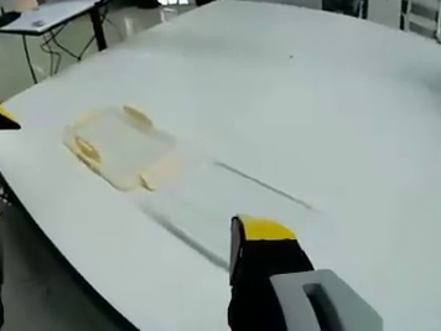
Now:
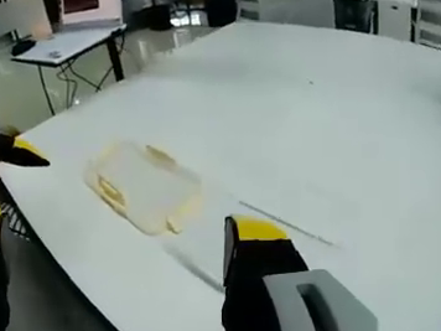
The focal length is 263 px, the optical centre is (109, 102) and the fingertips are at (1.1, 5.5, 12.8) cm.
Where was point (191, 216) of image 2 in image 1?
[167, 176]
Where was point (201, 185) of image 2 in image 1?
[177, 146]
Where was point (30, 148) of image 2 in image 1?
[2, 111]
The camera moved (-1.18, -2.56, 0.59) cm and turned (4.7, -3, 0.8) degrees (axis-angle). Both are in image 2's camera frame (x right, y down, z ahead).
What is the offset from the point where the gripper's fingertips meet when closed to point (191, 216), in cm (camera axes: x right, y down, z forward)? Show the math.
Same point in image 1: (167, 176)
Lens distortion: too large to triangulate
Depth: about 29.4 cm
Right of the camera: about 10.2 cm
Down from the camera: about 14.2 cm
Offset = (right, down, depth) - fingertips = (10.2, 14.2, 29.4) - (1.1, 5.5, 12.8) = (9.1, 8.7, 16.6) cm
Is that point where the fingertips would close? no
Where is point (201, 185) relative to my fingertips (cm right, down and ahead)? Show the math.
Same point in image 1: (177, 146)
Lens distortion: too large to triangulate
Depth: about 33.6 cm
Right of the camera: about 12.8 cm
Down from the camera: about 11.5 cm
Offset = (right, down, depth) - fingertips = (12.8, 11.5, 33.6) - (1.1, 5.5, 12.8) = (11.7, 6.0, 20.8) cm
Is that point where the fingertips would close? no
